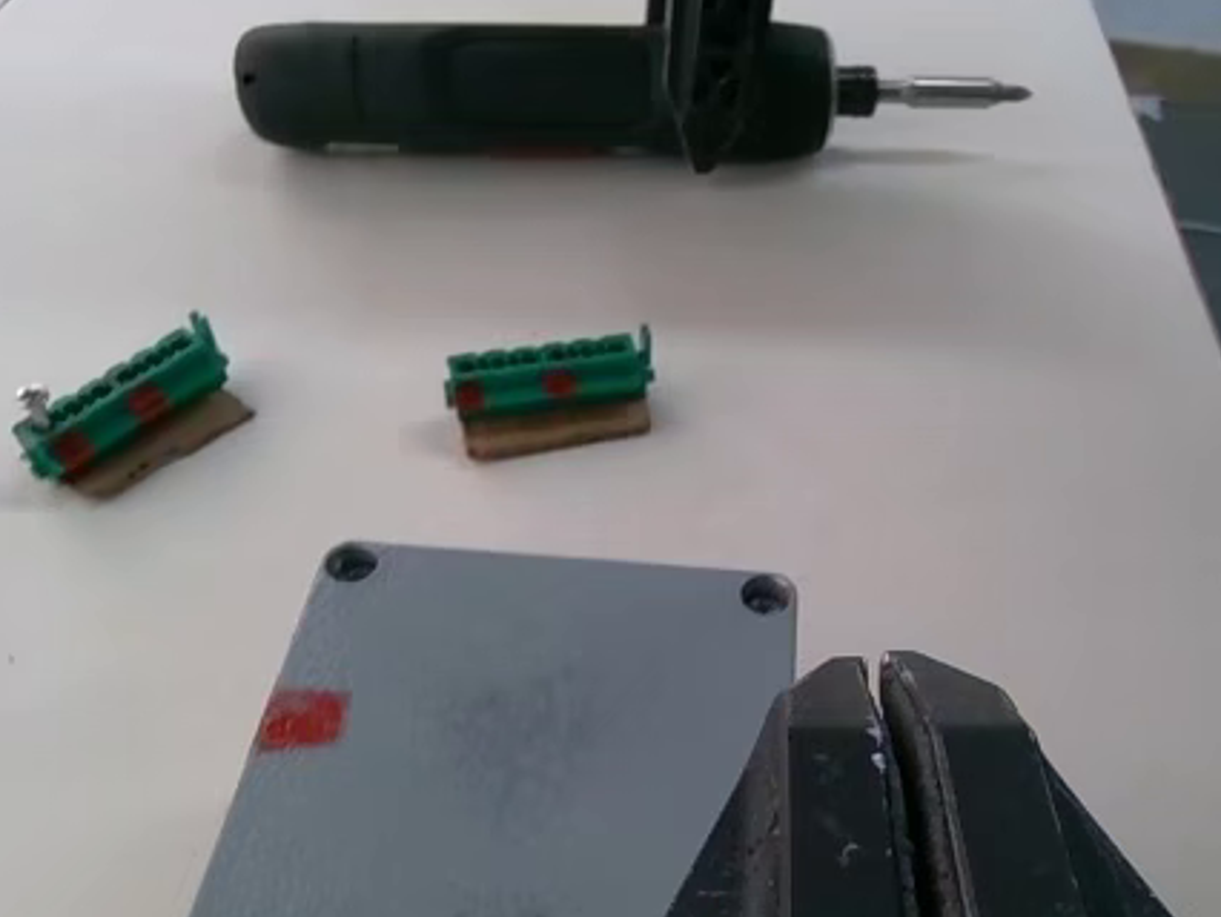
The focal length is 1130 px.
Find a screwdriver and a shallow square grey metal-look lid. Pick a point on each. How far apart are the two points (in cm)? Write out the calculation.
Screwdriver: at (322, 87), depth ≈ 29.6 cm
Shallow square grey metal-look lid: at (500, 749), depth ≈ 14.0 cm
Difference in the image plane ≈ 17.6 cm
Depth difference = 29.6 − 14.0 = 15.6 cm
Total distance = √(difference in the image plane² + depth difference²) = √(17.6² + 15.6²) = 23.5 cm
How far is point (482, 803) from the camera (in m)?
0.135
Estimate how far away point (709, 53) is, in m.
0.263
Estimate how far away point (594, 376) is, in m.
0.244
